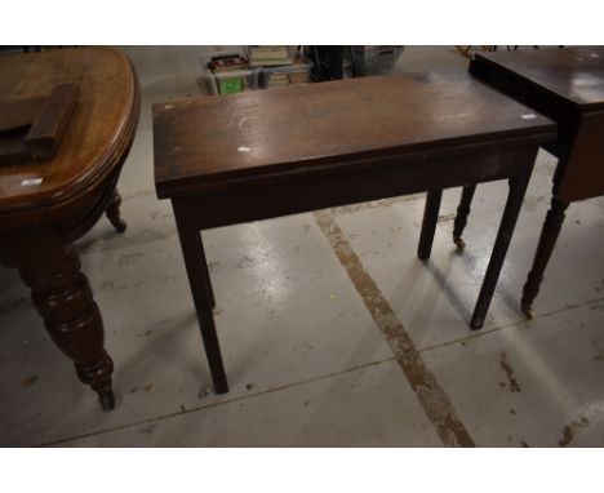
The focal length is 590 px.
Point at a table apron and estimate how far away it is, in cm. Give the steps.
Pixel: (350, 187)
Edge pixels: (174, 213), (536, 154)
Apparent size = sqrt((536 - 174)^2 + (213 - 154)^2) = 367 px
Physical size ≈ 81.9 cm
Depth = focal length * physical size / apparent size = 590 * 81.9 / 367 = 131.7 cm
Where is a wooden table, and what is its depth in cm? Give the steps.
Pixel: (336, 159)
Edge pixels: (158, 186), (553, 128)
Apparent size = sqrt((553 - 158)^2 + (186 - 128)^2) = 399 px
Physical size ≈ 90.6 cm
Depth = focal length * physical size / apparent size = 590 * 90.6 / 399 = 134.0 cm
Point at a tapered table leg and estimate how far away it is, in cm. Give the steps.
Pixel: (203, 300)
Edge pixels: (177, 213), (222, 392)
Apparent size = sqrt((222 - 177)^2 + (392 - 213)^2) = 185 px
Physical size ≈ 42.7 cm
Depth = focal length * physical size / apparent size = 590 * 42.7 / 185 = 136.2 cm
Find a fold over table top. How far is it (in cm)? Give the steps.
Pixel: (327, 127)
Edge pixels: (156, 146), (547, 119)
Apparent size = sqrt((547 - 156)^2 + (146 - 119)^2) = 392 px
Physical size ≈ 91.0 cm
Depth = focal length * physical size / apparent size = 590 * 91.0 / 392 = 137.0 cm
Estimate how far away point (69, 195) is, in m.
1.14
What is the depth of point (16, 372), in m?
1.72
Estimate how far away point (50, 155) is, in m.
1.21
